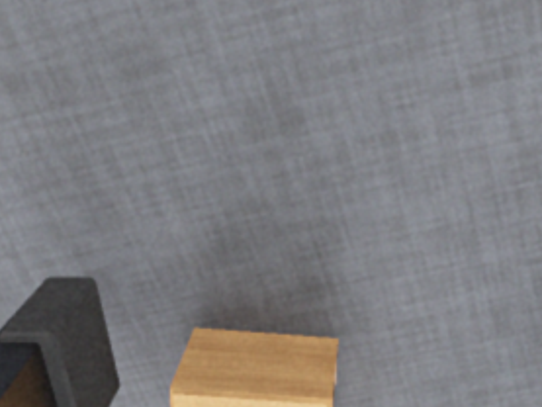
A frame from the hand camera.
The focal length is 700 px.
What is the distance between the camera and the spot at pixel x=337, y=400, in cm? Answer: Approximately 13.5 cm
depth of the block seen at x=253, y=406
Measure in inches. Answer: Approximately 4.6 in
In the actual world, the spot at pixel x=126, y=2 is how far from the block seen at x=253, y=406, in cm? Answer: Approximately 6.5 cm
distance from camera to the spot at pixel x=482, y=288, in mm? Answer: Approximately 120 mm
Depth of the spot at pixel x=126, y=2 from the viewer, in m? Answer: Approximately 0.108 m
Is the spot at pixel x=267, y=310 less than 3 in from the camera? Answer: No
